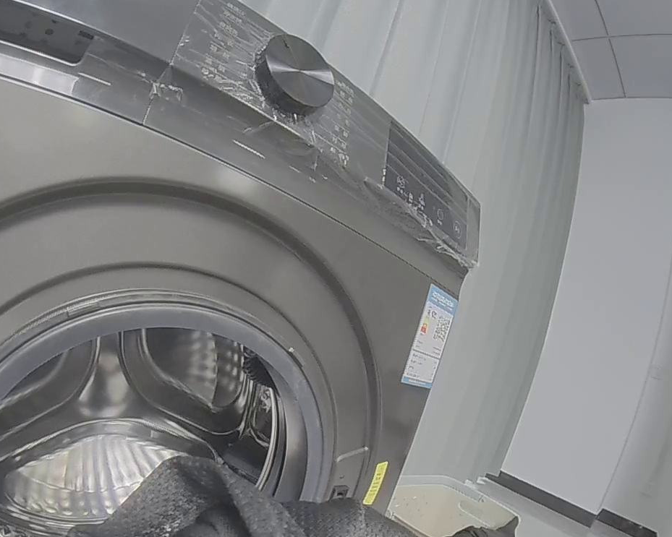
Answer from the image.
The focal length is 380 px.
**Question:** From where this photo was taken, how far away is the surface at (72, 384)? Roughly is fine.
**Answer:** 41 centimetres.

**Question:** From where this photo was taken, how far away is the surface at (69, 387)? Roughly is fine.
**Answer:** 41 centimetres.

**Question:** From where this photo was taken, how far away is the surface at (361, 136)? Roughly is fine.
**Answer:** 32 centimetres.

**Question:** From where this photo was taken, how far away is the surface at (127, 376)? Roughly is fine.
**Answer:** 46 centimetres.

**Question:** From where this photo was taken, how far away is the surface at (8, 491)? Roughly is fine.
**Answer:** 34 centimetres.

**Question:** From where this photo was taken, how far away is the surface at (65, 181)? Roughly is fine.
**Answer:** 19 centimetres.

